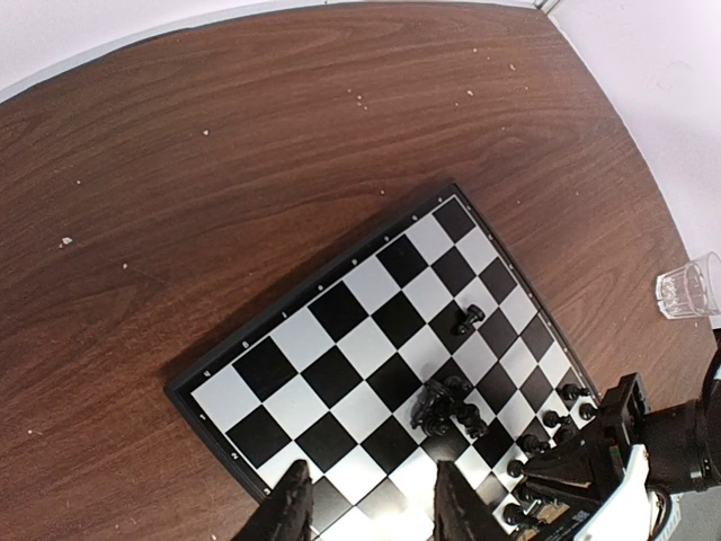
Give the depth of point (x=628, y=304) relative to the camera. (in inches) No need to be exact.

around 15 inches

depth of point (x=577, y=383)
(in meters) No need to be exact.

around 0.32 meters

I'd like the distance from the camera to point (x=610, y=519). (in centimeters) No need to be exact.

around 14 centimeters

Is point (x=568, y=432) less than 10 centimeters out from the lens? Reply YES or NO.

NO

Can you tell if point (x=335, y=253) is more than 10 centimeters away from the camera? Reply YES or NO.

YES

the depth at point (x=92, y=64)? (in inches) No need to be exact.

around 10 inches

